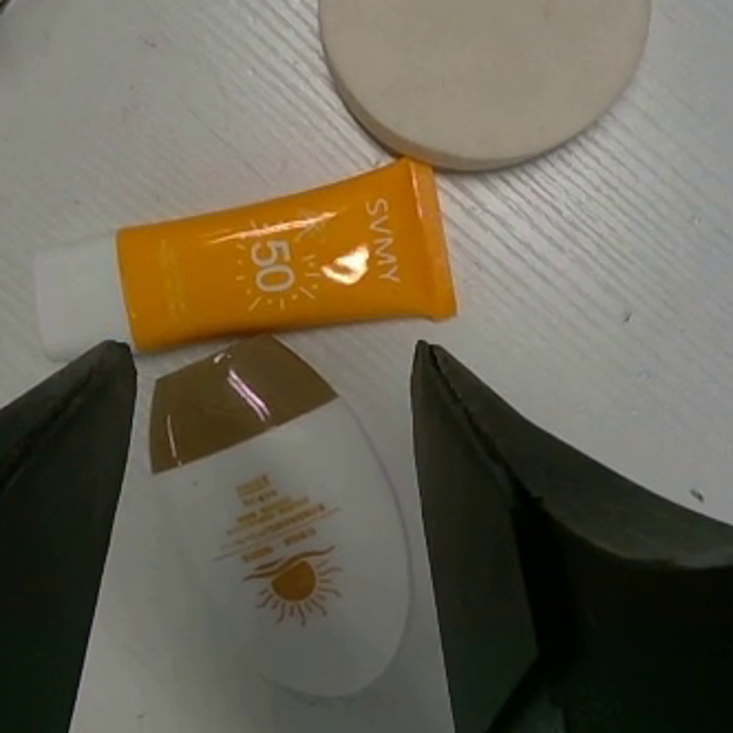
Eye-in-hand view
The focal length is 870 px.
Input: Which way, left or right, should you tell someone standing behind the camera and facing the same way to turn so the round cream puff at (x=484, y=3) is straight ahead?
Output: right
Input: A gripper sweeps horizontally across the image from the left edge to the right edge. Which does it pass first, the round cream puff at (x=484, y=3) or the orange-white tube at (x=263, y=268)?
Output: the orange-white tube
